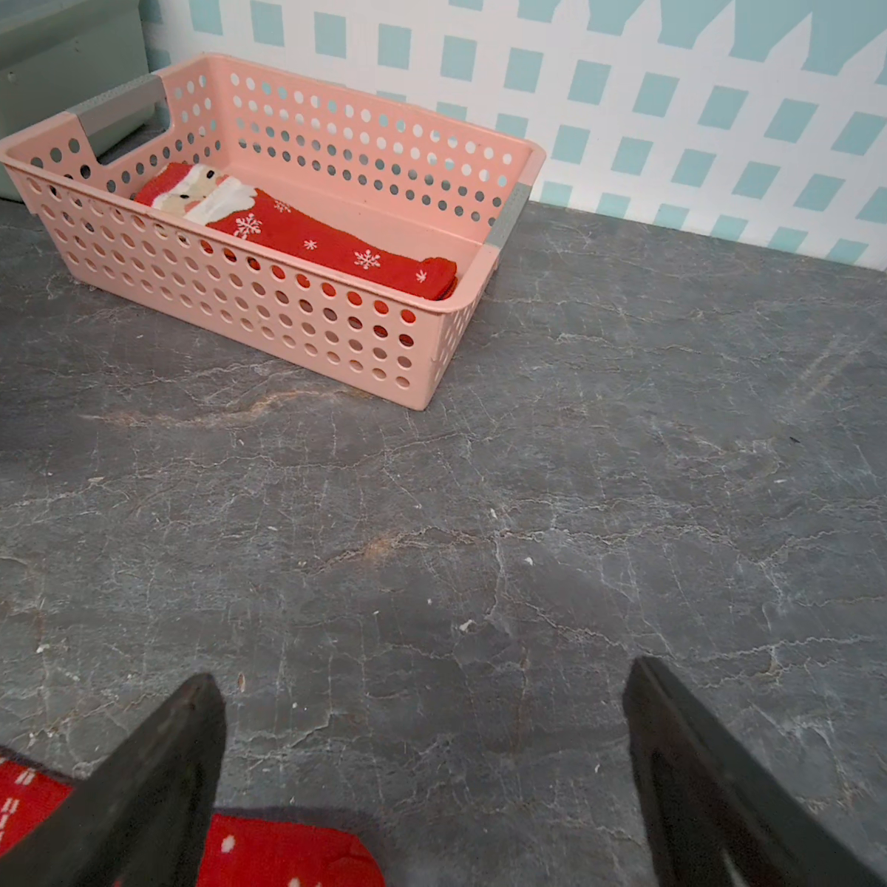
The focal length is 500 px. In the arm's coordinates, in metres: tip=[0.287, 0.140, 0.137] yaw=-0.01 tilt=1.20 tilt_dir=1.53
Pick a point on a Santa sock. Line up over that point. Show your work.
Santa sock: pixel (238, 211)
Where the gripper would land: (390, 811)
Gap right in the picture ~ -0.134 m
Gap up in the picture ~ 0.342 m
Picture right, in the arm's axes = (cos(yaw), sin(yaw)) = (cos(-0.01), sin(-0.01)) = (1.000, -0.010)
Picture up, in the arm's axes = (-sin(yaw), cos(yaw)) = (0.010, 1.000)
Move = gap right * picture right + gap up * picture up = -0.134 * (1.000, -0.010) + 0.342 * (0.010, 1.000) = (-0.131, 0.343) m
Target = tip + move = (0.287, 0.140) + (-0.131, 0.343) = (0.156, 0.483) m
Length of the move = sqrt((-0.131)**2 + 0.343**2) = 0.367 m
Already lined up (within 0.02 m)? 0.367 >= 0.02, so no
